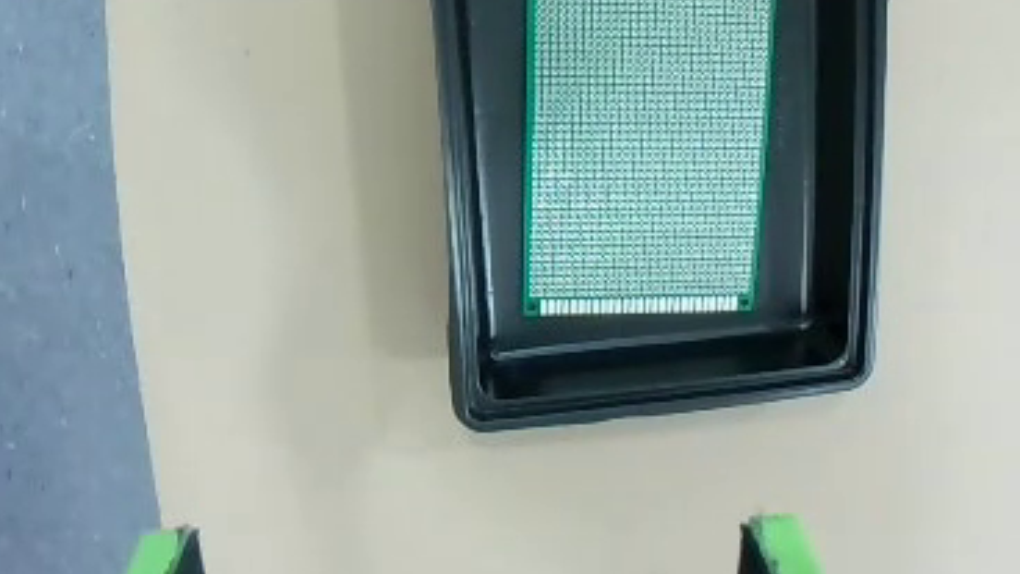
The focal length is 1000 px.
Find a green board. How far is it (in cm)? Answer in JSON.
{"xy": [647, 42], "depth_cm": 30.6}
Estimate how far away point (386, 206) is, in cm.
31.8
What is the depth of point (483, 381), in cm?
31.6
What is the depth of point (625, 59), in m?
0.307
